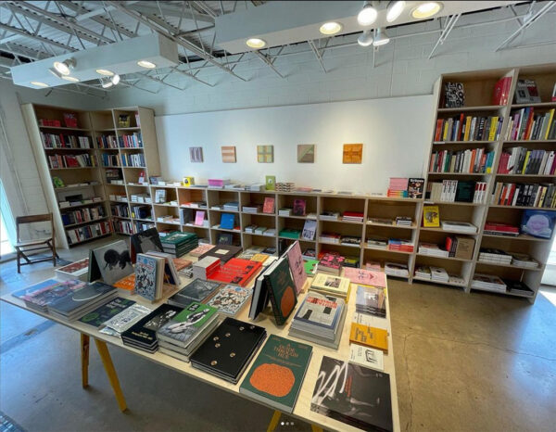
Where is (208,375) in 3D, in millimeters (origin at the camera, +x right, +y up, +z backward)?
(-321, -742, -1086)

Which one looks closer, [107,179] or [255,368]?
[255,368]

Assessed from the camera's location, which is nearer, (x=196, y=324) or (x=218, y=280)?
(x=196, y=324)

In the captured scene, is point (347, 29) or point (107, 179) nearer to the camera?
point (347, 29)

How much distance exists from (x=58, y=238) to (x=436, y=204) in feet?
21.5

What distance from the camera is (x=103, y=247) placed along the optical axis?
1748mm

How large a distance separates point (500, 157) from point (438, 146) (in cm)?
61

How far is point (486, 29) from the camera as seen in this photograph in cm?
257

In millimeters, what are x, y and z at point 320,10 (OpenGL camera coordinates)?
(206, 1005, -1145)

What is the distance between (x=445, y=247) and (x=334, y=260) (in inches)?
73.9

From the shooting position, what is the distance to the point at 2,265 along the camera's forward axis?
397 cm

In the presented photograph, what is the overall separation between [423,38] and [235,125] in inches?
106

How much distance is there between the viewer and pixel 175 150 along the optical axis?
4.32m

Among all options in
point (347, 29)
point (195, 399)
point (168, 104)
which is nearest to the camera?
point (347, 29)

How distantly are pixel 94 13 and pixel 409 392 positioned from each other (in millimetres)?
4248

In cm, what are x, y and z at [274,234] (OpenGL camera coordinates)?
(-5, -28, -368)

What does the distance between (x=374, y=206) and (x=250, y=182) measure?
77.7 inches

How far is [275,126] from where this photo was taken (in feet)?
11.6

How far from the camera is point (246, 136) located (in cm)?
374

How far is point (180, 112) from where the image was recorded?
4176 mm

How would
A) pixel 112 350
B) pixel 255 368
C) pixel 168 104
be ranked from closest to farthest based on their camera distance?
pixel 255 368 → pixel 112 350 → pixel 168 104

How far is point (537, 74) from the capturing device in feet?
8.13

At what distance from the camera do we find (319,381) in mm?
1032
